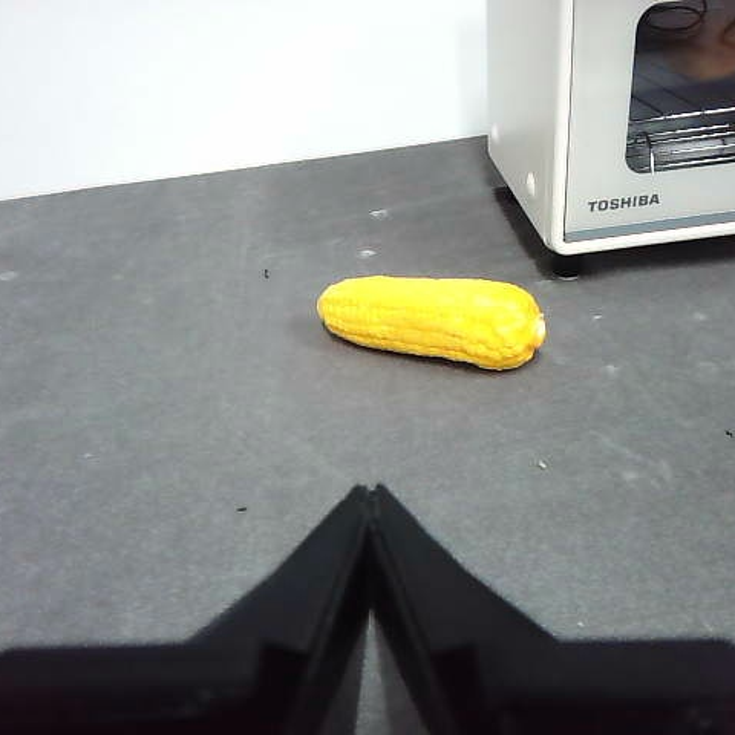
> The corn at (x=431, y=322) less wide than 8.8 centimeters?
yes
> How far does the camera sit from the corn at (x=431, y=322) (centimeters)?
~36.7 centimeters
> Range to the oven at (x=692, y=117) (centimeters)?
~37.8 centimeters
